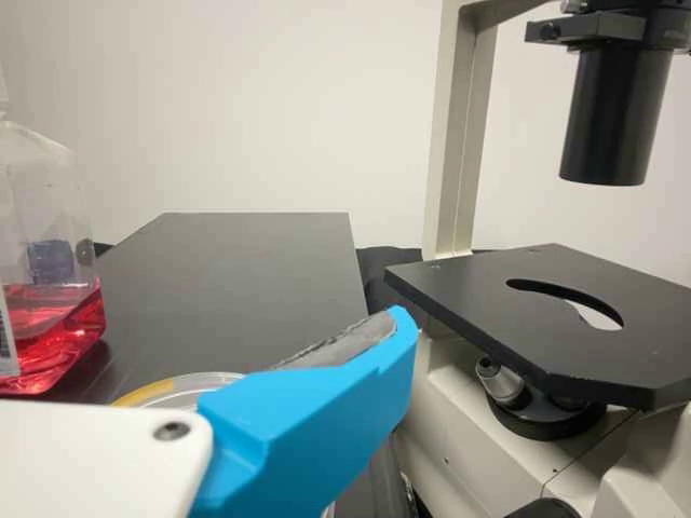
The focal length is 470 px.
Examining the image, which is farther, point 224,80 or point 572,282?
point 224,80

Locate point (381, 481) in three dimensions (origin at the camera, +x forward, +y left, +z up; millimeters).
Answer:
(190, -14, -90)

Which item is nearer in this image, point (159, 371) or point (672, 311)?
point (159, 371)

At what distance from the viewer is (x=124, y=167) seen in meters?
1.06

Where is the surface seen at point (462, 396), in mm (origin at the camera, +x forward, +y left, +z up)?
(353, -87, -104)

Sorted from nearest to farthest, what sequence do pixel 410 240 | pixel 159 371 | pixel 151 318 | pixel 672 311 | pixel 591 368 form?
pixel 591 368 < pixel 159 371 < pixel 672 311 < pixel 151 318 < pixel 410 240

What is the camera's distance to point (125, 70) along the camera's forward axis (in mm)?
996

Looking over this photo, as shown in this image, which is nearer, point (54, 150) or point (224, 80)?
point (54, 150)

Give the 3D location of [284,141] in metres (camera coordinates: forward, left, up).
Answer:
(1.053, 0.138, 0.260)

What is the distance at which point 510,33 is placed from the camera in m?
1.00

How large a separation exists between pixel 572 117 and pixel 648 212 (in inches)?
39.65

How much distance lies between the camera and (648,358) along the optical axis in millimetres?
238

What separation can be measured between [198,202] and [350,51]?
1.564ft

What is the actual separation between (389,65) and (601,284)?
80.9 centimetres

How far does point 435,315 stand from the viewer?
0.986 ft

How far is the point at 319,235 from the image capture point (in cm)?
54.2

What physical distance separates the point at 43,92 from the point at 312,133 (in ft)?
1.88

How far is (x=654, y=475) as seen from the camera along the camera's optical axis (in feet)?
0.79

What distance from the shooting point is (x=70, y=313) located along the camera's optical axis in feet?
0.86

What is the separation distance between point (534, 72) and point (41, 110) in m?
1.06

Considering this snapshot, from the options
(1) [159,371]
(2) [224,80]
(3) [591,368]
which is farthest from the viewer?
(2) [224,80]

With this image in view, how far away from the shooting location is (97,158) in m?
1.05

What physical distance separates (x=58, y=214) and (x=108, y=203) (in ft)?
3.07
